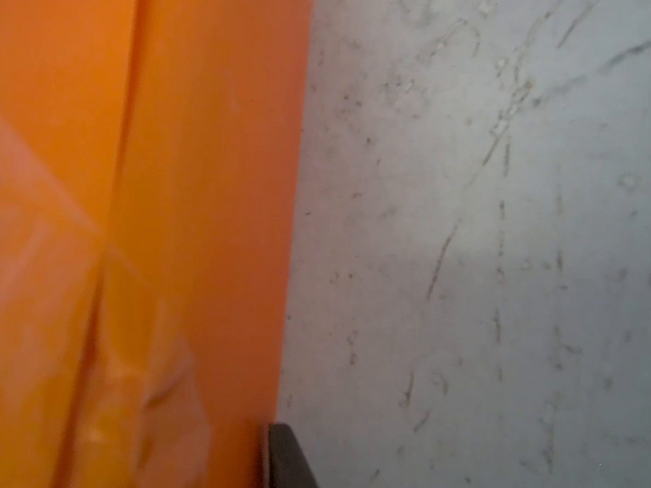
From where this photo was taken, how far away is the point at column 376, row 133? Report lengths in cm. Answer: ~12.0 centimeters
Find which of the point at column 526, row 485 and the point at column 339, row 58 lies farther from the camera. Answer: the point at column 339, row 58
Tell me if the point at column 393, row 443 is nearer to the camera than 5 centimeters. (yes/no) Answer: no
